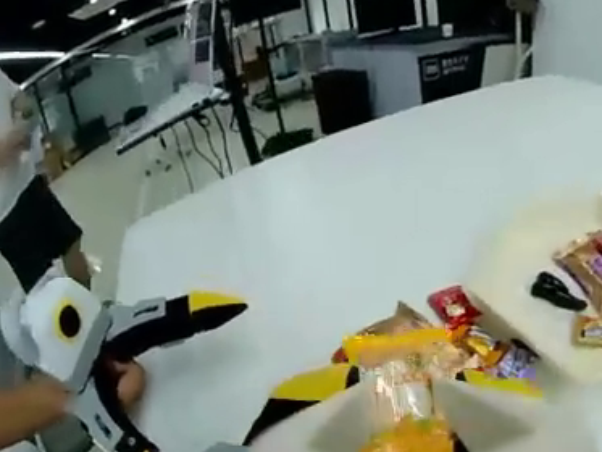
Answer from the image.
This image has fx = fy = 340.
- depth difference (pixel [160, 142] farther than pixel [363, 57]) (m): 1.7
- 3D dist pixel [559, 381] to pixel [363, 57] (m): 2.5
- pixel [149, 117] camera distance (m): 0.8
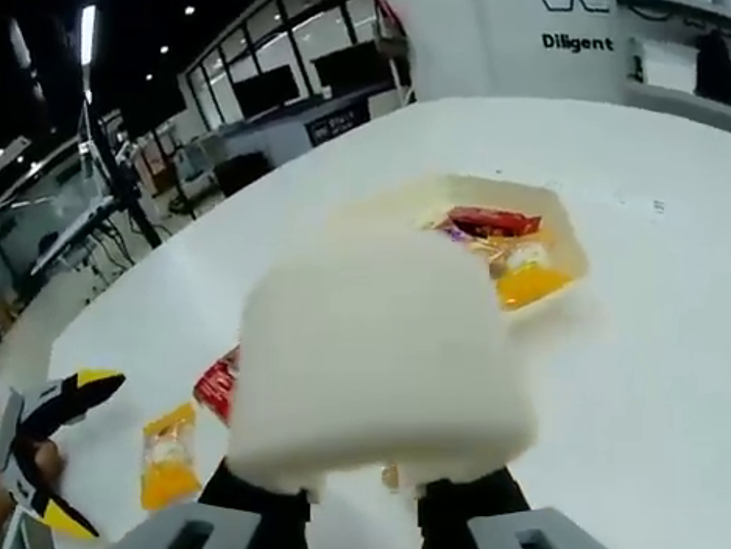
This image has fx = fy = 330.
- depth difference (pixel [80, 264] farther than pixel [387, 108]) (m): 0.4
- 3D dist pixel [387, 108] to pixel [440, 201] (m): 2.3
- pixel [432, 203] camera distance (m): 0.3
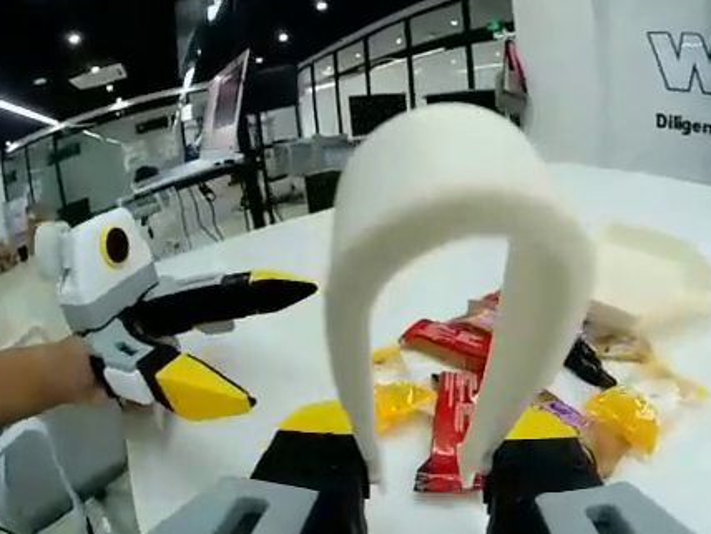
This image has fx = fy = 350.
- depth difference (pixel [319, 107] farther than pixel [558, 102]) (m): 3.4
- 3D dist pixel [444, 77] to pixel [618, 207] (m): 3.8
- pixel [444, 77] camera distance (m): 3.6
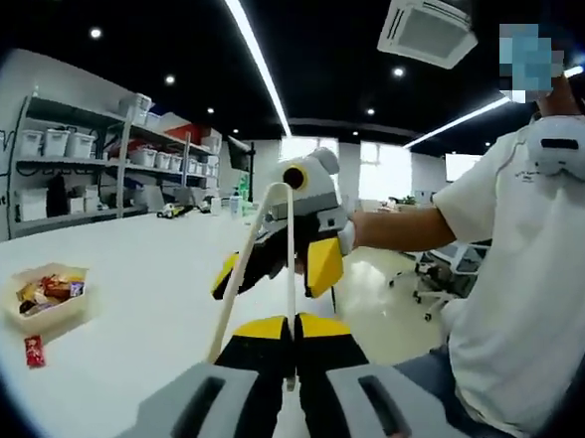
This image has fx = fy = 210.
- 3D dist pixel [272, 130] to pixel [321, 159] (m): 5.6
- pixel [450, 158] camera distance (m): 1.9
